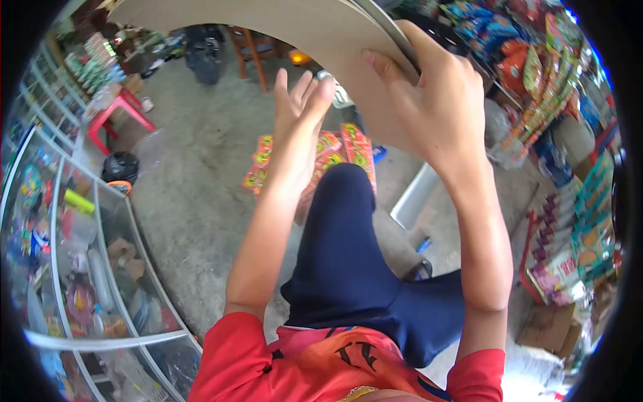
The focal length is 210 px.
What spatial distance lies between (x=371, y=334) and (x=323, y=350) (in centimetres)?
11.3

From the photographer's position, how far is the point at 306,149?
0.20 meters

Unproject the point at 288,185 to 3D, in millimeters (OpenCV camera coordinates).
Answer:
(-28, -18, 226)

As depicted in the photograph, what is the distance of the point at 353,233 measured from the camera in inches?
16.08

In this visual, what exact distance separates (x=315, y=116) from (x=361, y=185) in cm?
26.8

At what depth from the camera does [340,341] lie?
335 mm

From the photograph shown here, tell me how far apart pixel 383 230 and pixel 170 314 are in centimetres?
100.7

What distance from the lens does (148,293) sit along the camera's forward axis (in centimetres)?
61.3

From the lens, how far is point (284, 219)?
261 mm

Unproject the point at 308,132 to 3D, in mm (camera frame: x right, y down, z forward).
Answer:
(-5, -67, 190)

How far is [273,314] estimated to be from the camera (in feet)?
2.47

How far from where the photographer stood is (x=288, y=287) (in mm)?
449

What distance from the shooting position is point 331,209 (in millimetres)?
420

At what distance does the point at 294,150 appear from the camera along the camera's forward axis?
20.1 cm

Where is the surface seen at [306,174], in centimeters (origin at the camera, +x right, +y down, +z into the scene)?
(-0.9, -3.3, 24.5)
